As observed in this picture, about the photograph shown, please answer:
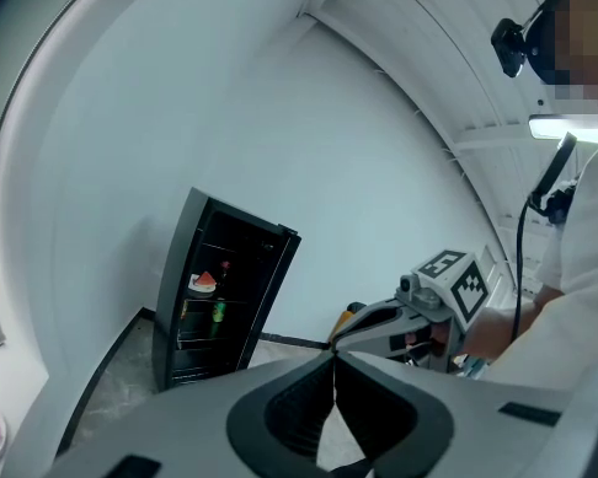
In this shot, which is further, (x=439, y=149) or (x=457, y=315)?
(x=439, y=149)

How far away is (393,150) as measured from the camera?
4.944 feet

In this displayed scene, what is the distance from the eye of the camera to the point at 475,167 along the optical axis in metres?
1.66

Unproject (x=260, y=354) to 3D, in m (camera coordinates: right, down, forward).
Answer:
(-0.344, 0.916, 1.340)

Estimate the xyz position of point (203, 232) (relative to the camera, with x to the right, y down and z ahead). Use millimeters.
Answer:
(-307, -24, 590)

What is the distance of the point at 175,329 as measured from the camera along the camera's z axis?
608mm

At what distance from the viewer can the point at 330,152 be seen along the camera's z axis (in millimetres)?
1380

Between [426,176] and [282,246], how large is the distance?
1784mm

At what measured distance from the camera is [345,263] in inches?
63.46

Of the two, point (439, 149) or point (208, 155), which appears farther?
point (439, 149)

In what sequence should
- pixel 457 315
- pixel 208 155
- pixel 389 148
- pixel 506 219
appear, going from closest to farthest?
pixel 457 315, pixel 208 155, pixel 389 148, pixel 506 219

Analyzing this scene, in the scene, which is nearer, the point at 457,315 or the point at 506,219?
the point at 457,315

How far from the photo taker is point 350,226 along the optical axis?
155.0 cm

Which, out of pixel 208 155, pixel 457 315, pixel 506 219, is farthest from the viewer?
pixel 506 219

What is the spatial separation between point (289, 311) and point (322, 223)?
81.9 centimetres

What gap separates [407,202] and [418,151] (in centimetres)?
54.8

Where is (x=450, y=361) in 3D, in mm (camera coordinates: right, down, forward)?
(185, 153, 152)

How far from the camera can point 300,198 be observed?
4.592 ft

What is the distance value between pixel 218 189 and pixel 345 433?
1.81 metres

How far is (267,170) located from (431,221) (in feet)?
5.91

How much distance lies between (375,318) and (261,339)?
160.2 cm

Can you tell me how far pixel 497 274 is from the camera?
259.5cm

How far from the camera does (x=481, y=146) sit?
125.2 centimetres
